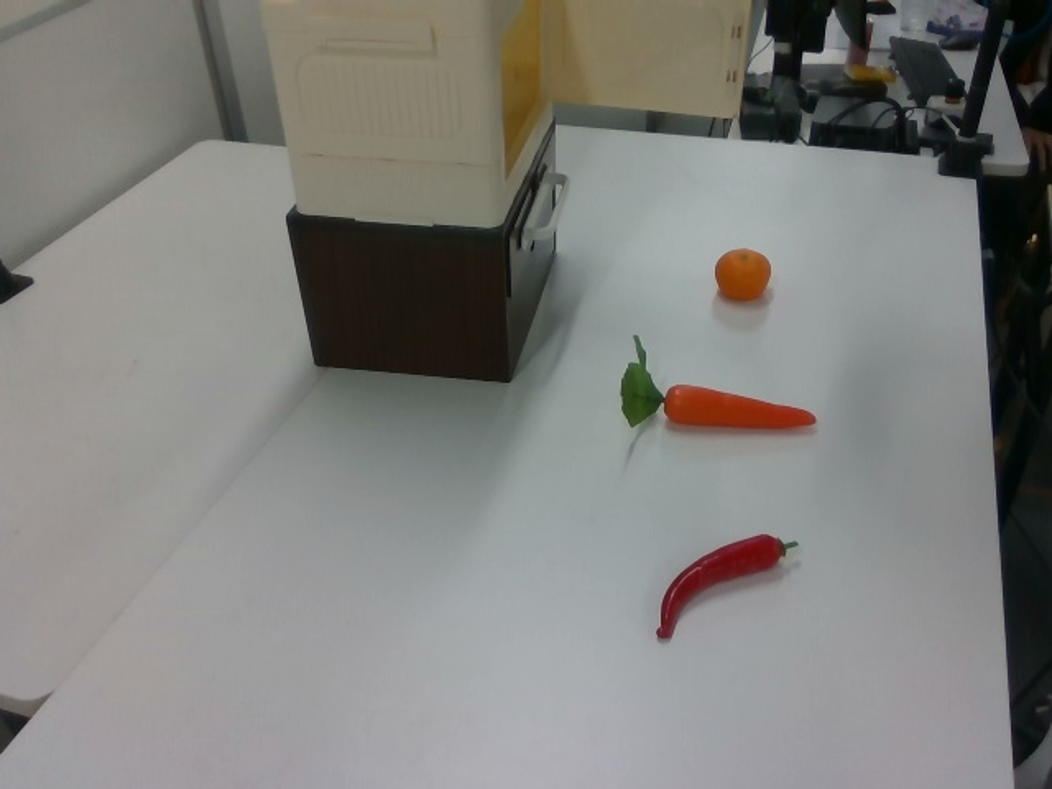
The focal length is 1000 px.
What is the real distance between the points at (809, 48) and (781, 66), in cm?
10.0
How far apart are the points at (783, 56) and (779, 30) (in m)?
0.035
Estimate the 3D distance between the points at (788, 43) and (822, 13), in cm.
9.8
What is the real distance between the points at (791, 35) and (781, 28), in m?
0.019
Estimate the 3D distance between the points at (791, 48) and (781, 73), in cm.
2.8
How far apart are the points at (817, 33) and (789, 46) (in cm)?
9.4
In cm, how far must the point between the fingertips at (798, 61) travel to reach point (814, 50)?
4.3
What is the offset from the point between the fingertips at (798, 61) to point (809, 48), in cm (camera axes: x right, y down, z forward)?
2.1, -2.5, 2.9
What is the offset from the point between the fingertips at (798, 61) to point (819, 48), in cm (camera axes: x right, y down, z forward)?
3.0, -2.2, 2.3
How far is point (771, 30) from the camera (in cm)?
102.8
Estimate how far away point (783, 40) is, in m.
1.042
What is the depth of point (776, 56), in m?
1.057
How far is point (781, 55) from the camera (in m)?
1.053
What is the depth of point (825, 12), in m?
1.104
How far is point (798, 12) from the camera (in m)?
1.036
